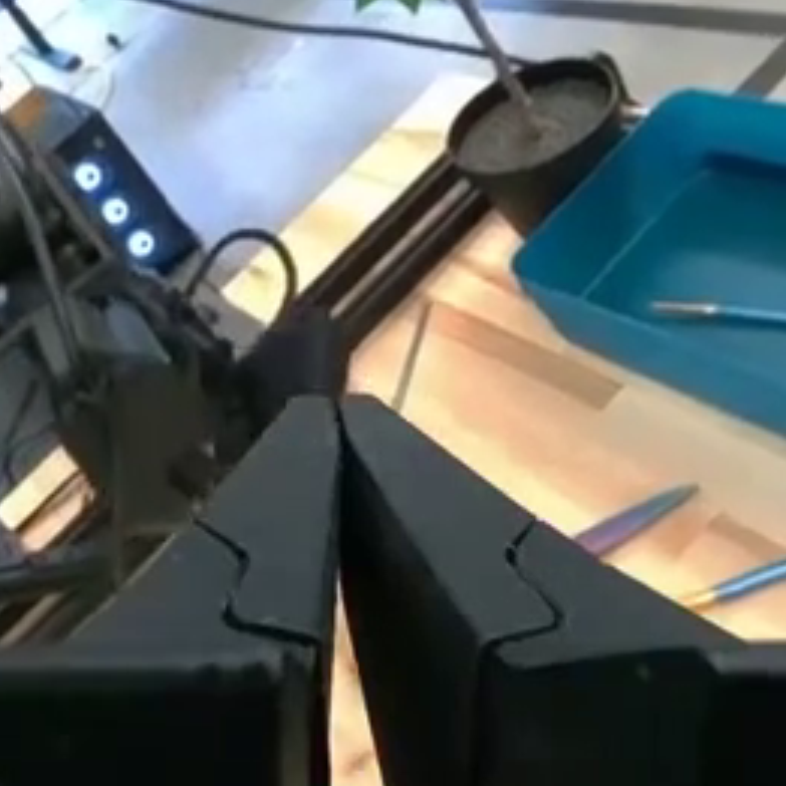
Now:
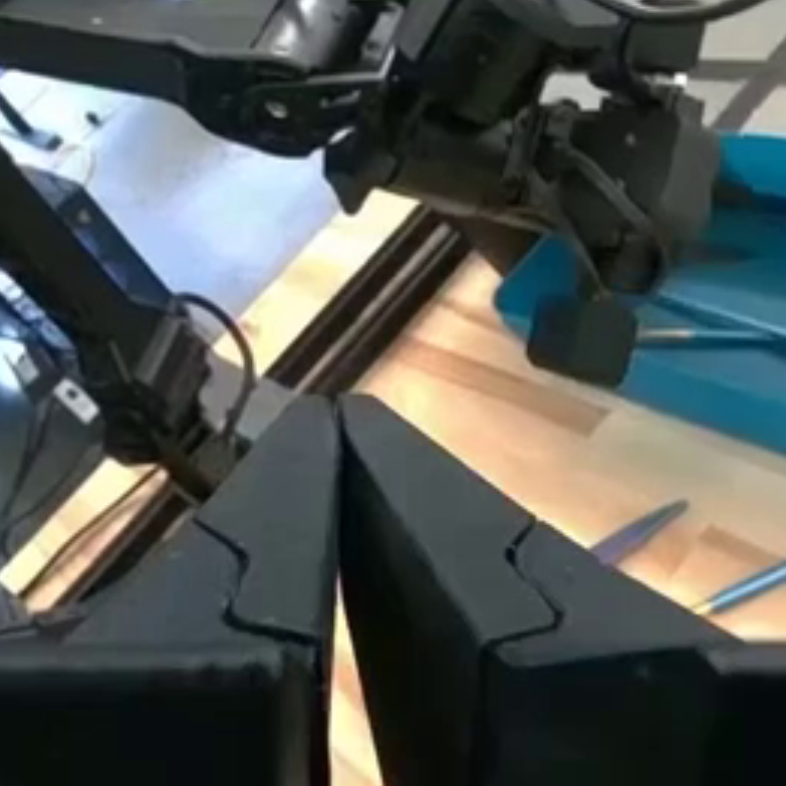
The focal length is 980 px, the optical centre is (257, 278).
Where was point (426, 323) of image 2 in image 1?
[441, 281]
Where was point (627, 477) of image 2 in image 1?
[638, 455]
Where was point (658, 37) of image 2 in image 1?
moved
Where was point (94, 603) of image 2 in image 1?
[89, 545]
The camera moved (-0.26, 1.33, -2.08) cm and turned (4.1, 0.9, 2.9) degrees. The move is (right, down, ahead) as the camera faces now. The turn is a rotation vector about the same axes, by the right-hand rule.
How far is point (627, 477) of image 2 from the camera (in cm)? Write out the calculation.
Match in image 1: (638, 455)
Lens distortion: small
With the camera's turn undone = (638, 455) rotated by (-4.1, -0.9, -2.9) degrees = (636, 508)
Disparity in y = 508 − 477 = 31 px
Pixels from centre = 508 − 278 = 230 px
Depth = (focal length × move down − pixels from centre × move ahead) / disparity = (980 × 1.33 − 230 × (-2.08)) / 31 = (1303.4 − (-478.4)) / 31 = 1781.8 / 31 = 57.5 cm
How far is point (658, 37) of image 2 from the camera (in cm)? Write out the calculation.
Match in image 1: it moved, so can't triangulate
Depth ≈ 43.7 cm
